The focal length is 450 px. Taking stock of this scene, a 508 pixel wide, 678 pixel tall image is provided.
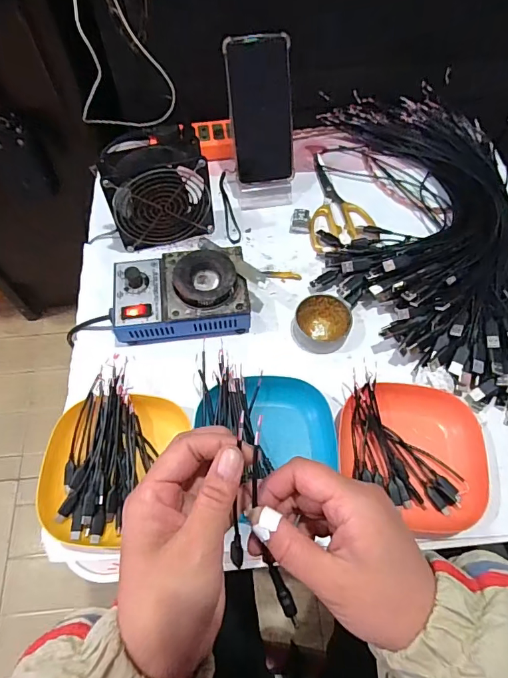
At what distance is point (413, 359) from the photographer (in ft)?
1.642

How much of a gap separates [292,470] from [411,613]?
0.093 meters

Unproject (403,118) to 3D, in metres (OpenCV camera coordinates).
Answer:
(0.218, -0.321, 0.652)

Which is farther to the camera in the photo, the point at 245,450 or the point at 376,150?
the point at 376,150

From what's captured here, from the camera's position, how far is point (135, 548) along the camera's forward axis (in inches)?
9.31

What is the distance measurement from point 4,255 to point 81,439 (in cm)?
66.3

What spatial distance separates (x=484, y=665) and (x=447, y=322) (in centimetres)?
34.3

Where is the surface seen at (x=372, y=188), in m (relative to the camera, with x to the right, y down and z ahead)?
(0.166, -0.211, 0.625)

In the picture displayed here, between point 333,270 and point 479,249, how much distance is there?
0.565 ft

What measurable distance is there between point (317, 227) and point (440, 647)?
475mm

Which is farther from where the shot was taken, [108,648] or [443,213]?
[443,213]

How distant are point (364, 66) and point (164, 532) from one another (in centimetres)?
66.4

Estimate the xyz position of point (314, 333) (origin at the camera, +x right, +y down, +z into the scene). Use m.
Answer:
(0.070, -0.006, 0.517)

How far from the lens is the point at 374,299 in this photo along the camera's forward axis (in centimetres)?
53.7

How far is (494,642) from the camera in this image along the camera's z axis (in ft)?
0.707

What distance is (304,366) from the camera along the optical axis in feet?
1.652

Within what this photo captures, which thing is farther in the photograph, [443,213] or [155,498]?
[443,213]

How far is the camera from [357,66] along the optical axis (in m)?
0.634

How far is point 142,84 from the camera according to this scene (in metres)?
0.608

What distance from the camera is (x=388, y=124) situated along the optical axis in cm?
65.7

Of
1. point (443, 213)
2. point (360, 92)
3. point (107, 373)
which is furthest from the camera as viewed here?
point (360, 92)

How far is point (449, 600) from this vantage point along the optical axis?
230 millimetres

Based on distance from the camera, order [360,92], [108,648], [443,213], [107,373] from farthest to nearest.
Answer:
[360,92], [443,213], [107,373], [108,648]
